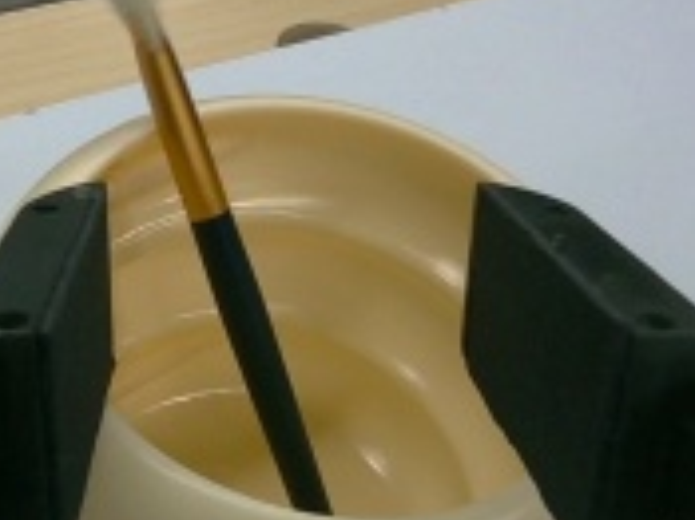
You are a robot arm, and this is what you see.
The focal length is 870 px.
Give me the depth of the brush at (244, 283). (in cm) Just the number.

12.9

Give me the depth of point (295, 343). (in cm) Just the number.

19.2

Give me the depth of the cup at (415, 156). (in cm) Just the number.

15.8

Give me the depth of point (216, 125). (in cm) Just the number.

15.4

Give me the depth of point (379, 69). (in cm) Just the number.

35.1

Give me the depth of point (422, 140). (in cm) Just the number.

15.7

